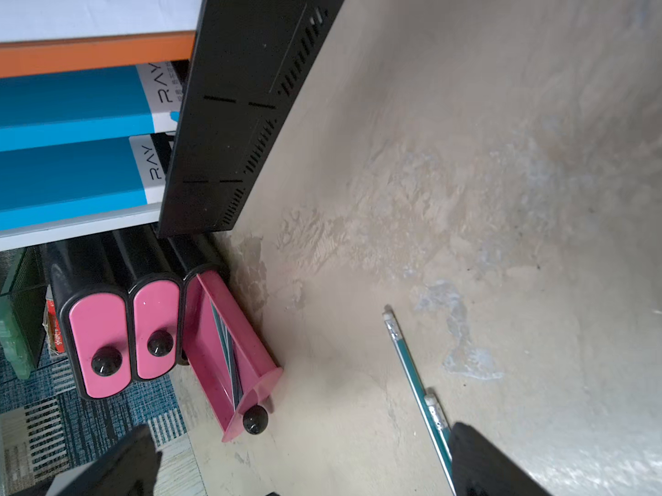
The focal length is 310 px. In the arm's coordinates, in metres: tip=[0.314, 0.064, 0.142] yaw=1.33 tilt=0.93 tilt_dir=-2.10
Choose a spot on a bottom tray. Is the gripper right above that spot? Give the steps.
Bottom tray: at (244, 326)
Spot straight below the gripper: (484, 334)
Error right in the image ≈ -0.244 m
Error up in the image ≈ -0.070 m (measured parallel to the ground, though from here the point appears above the landing spot)
Image right, in the arm's axes = (cos(yaw), sin(yaw)) = (cos(1.33), sin(1.33)) = (0.238, 0.971)
Image up, in the arm's axes = (-sin(yaw), cos(yaw)) = (-0.971, 0.238)
Move = error right × image right + error up × image up = -0.244 × (0.238, 0.971) + (-0.070) × (-0.971, 0.238) = (0.010, -0.254) m
Target = tip + move = (0.314, 0.064) + (0.010, -0.254) = (0.324, -0.190) m
Distance to move = √(0.010² + (-0.254)²) = 0.254 m
Lined up (within 0.02 m)? 0.254 ≥ 0.02, so no
